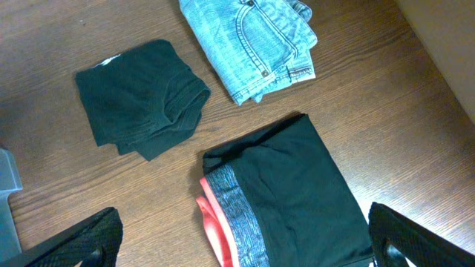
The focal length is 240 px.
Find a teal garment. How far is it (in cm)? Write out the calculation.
Location: (144, 93)
Edge pixels: (91, 127), (197, 77)
Span in the image = sqrt((197 - 91)^2 + (127 - 77)^2) = 117 px
True span: about 16.4 cm
Distance = focal length * true span / span in the image = 240 * 16.4 / 117 = 33.6 cm
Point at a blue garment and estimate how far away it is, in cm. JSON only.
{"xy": [256, 36], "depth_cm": 35.1}
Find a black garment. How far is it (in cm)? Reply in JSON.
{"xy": [300, 199], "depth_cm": 33.3}
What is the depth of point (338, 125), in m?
0.374
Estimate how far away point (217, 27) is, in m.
0.348
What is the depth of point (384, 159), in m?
0.367
